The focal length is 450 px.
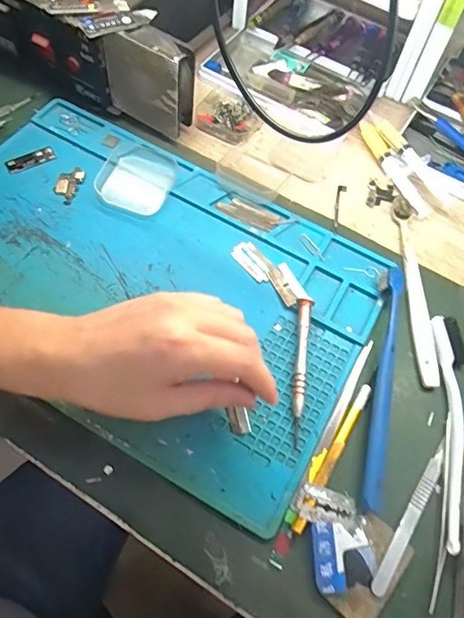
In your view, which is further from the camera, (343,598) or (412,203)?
(412,203)

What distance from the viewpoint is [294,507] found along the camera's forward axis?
0.300 meters

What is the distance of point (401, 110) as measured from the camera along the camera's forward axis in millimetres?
498

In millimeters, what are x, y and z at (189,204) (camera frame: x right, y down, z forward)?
(-39, -95, 413)

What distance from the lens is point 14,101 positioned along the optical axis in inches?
18.19

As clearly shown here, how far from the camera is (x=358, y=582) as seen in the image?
0.281 meters

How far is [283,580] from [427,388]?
173mm

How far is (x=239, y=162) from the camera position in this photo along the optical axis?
447 mm

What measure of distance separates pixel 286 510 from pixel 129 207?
0.279m

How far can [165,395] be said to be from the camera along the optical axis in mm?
269

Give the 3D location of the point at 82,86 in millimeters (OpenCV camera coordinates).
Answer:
(-148, -220, 448)

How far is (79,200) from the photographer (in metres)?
0.411

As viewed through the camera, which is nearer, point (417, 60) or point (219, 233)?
point (219, 233)

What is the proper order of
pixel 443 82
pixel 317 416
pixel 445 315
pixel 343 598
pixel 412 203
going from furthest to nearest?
pixel 443 82 → pixel 412 203 → pixel 445 315 → pixel 317 416 → pixel 343 598

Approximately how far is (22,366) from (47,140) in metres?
0.269

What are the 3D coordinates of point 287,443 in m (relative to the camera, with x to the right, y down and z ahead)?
(0.040, 0.095, 0.320)

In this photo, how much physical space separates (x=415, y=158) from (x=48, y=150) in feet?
1.147

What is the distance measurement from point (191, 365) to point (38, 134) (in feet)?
1.053

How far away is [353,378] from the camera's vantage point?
0.345 meters

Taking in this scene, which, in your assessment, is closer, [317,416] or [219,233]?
[317,416]

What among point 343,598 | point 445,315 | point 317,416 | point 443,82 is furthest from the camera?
point 443,82

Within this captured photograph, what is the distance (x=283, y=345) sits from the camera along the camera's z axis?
0.357 meters

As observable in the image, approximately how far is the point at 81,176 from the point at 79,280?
113 millimetres
